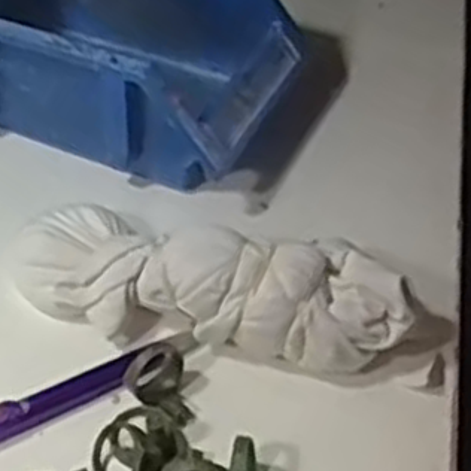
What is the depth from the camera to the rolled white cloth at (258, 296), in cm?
44.1
